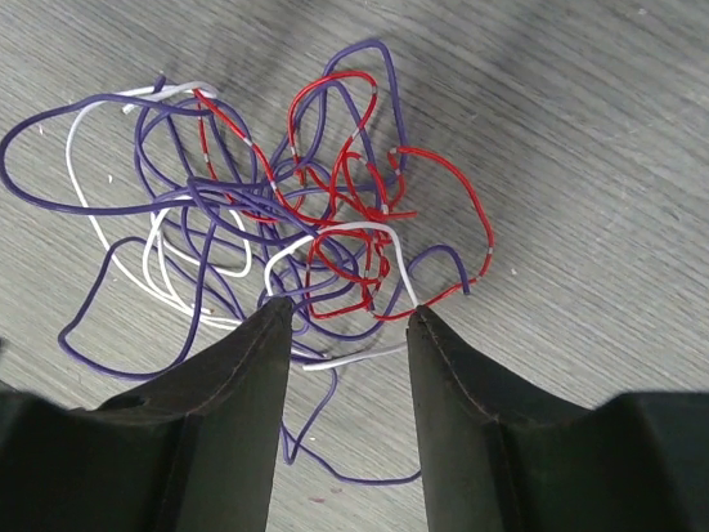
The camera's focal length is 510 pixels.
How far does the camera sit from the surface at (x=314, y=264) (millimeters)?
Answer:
188 mm
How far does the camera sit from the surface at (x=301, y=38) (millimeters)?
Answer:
154 mm
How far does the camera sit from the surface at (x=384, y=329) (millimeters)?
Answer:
196 mm
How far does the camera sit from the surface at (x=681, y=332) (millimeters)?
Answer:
161 mm
